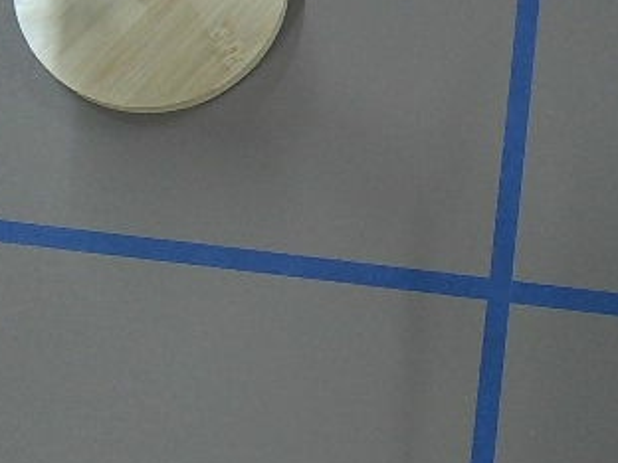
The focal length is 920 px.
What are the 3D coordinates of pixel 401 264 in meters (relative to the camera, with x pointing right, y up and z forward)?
(0.041, -0.015, 0.407)

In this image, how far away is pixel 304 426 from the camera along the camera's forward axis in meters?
0.396

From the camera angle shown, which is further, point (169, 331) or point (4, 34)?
point (4, 34)

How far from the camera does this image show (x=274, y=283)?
1.342 ft

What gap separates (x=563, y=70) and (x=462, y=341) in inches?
5.23

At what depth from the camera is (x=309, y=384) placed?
0.400m

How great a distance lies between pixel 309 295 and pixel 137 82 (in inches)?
4.88

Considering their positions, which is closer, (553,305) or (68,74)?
(553,305)

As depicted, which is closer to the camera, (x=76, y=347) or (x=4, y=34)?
(x=76, y=347)

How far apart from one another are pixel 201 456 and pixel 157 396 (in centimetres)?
3.2

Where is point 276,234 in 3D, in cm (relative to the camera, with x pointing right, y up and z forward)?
(-1.5, -0.1, 41.3)

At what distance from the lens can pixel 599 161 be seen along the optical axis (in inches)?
16.10

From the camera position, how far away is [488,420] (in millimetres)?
391

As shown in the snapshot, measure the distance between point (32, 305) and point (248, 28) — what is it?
157mm

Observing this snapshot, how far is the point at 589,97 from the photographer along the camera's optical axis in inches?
16.33

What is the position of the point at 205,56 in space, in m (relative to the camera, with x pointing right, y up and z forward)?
(-0.047, 0.079, 0.421)

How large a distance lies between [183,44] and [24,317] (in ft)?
0.464

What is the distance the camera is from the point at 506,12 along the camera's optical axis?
1.395 feet

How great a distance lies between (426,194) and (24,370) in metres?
0.194

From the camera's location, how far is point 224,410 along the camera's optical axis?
400 mm

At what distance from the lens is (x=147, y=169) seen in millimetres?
423
